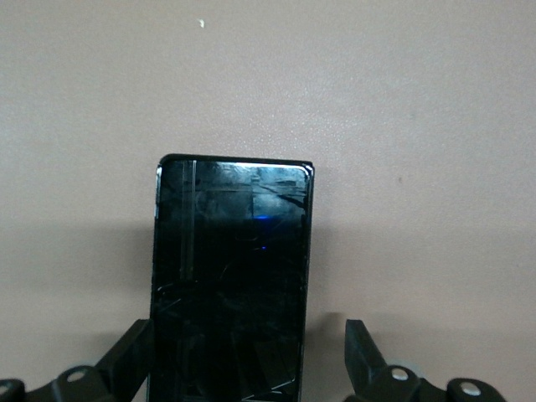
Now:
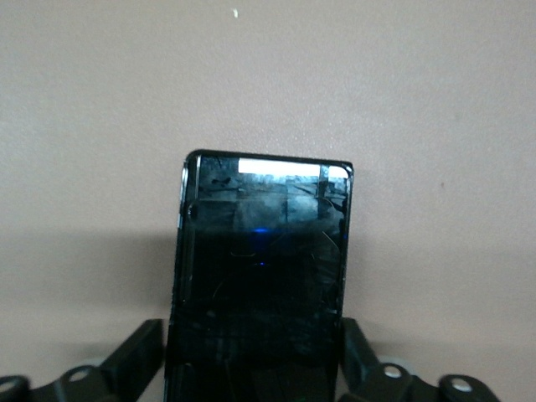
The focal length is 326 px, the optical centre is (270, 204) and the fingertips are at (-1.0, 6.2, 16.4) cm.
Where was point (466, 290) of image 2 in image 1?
[423, 276]
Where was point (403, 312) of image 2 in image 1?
[365, 298]
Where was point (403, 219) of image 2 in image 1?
[364, 212]
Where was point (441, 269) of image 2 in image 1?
[400, 257]
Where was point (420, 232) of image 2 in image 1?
[380, 224]
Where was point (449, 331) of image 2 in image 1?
[409, 313]
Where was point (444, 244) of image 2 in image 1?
[402, 234]
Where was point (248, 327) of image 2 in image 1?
[221, 315]
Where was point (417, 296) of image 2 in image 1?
[378, 282]
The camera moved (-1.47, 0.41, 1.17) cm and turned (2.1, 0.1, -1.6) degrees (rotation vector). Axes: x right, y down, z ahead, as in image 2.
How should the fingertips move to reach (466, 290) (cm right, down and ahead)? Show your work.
In image 1: (423, 276)
Lens distortion: small
Corrected for the turn = (423, 276) rotated by (-2.1, -0.1, 1.6) degrees = (421, 293)
Parallax in x = 421 - 466 = -45 px
Pixels from centre = 421 - 270 = 151 px
Depth = (focal length * move right - pixels from centre * move ahead) / parallax = (326 * (-1.47) - 151 * 1.17) / (-45) = (-479.22 - 176.67) / (-45) = -655.89 / (-45) = 14.6 cm
Right of the camera = (x - centre x) * depth / focal length = (466 - 270) * 14.6 / 326 = 8.8 cm
Down from the camera = (y - centre y) * depth / focal length = (290 - 204) * 14.6 / 326 = 3.9 cm
From the fingertips = (right, down, depth) - fingertips = (8.8, 3.9, 14.6) - (-1.0, 6.2, 16.4) = (9.8, -2.3, -1.8) cm
Would the fingertips close on that exact spot? no
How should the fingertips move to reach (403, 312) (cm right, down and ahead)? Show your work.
In image 1: (365, 298)
Lens distortion: small
Corrected for the turn = (365, 298) rotated by (-2.1, -0.1, 1.6) degrees = (363, 314)
Parallax in x = 363 - 403 = -40 px
Pixels from centre = 363 - 270 = 93 px
Depth = (focal length * move right - pixels from centre * move ahead) / parallax = (326 * (-1.47) - 93 * 1.17) / (-40) = (-479.22 - 108.81) / (-40) = -588.03 / (-40) = 14.7 cm
Right of the camera = (x - centre x) * depth / focal length = (403 - 270) * 14.7 / 326 = 6.0 cm
Down from the camera = (y - centre y) * depth / focal length = (312 - 204) * 14.7 / 326 = 4.9 cm
From the fingertips = (right, down, depth) - fingertips = (6.0, 4.9, 14.7) - (-1.0, 6.2, 16.4) = (7.0, -1.3, -1.7) cm
Would the fingertips close on that exact spot? no
